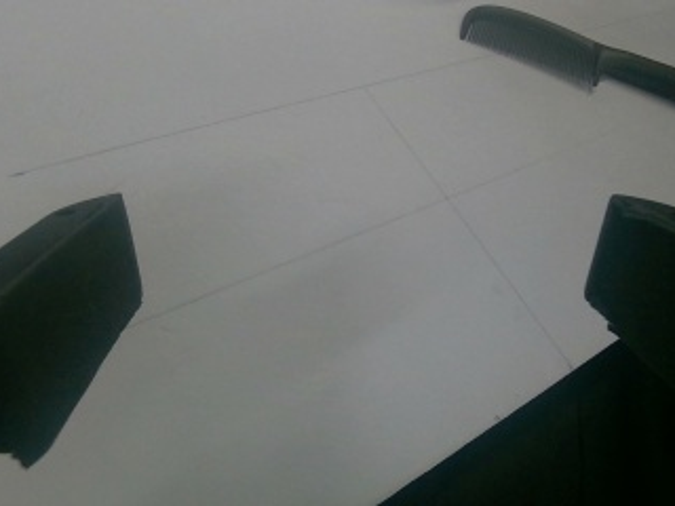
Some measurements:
Question: Distance of point (534, 397) from the lens? Use cm. Tell me briefly.
Answer: Point (534, 397) has a depth from the camera of 20.9cm.

Question: How far into the scene is point (642, 192), counting from the camera? Use cm. Tell me briefly.
Answer: The camera is separated from point (642, 192) by 29.2cm.

Question: Please tell me the depth of point (574, 39) as seen from the camera. Use cm. Tell me briefly.
Answer: Point (574, 39) appears at a camera distance of 34.1cm.

Question: Where along the depth axis is point (420, 391), counting from the camera? Use cm. Tell me briefly.
Answer: From the viewpoint of this photo, point (420, 391) is 20.0cm away.

Question: Give the 3D distance separating point (574, 39) and point (256, 395). Use cm. Tell me briefly.
Answer: The actual distance between point (574, 39) and point (256, 395) is close to 34.0cm.

Question: how far is point (420, 391) from point (534, 397) in real life
Use cm. Tell me briefly.
Answer: The actual distance between point (534, 397) and point (420, 391) is close to 5.5cm.

Question: How far off is point (230, 431) from whoever took this picture? Use cm. Tell me briefly.
Answer: In this image, the depth of point (230, 431) is roughly 17.6cm.

Question: How much further away from here is point (359, 268) than point (256, 395)? Use cm. Tell me briefly.
Answer: The front-to-back separation from point (256, 395) back to point (359, 268) is 3.9cm.

